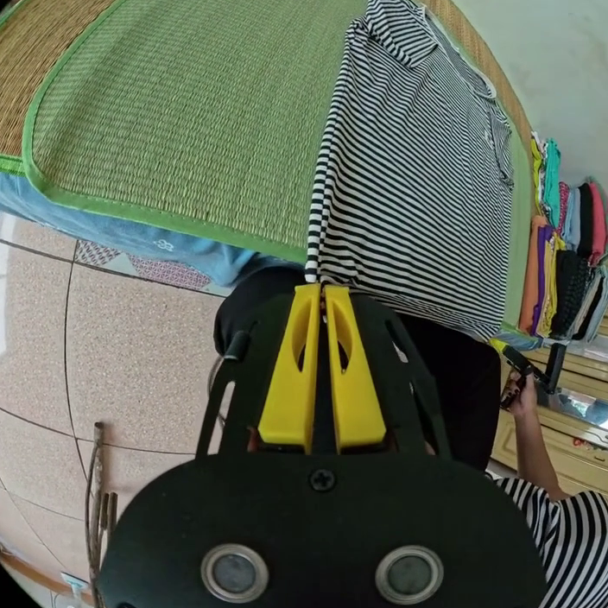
> is point (239, 203) nearer to camera compared to point (205, 475)
no
> How far back from the lens is point (497, 230)?
43.6 cm
> checking depth order, point (404, 190) or point (193, 148) nearer the camera?
point (193, 148)
